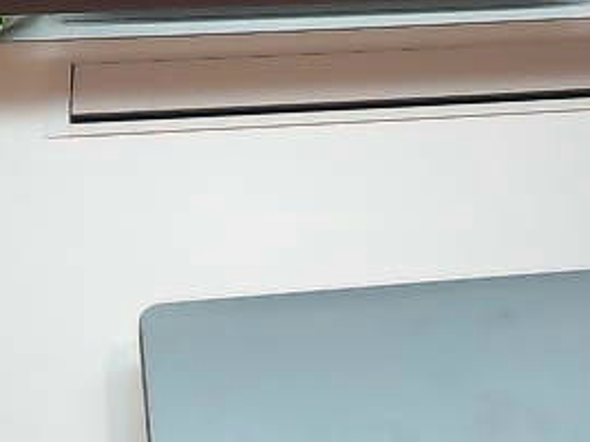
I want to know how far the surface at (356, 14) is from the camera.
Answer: 0.714 m.
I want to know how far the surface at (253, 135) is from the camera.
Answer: 0.543 m.
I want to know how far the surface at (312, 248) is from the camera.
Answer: 0.446 m.
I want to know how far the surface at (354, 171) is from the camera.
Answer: 0.513 m.
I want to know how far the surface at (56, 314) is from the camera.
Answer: 0.395 m.
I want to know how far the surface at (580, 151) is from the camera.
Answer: 0.538 m.
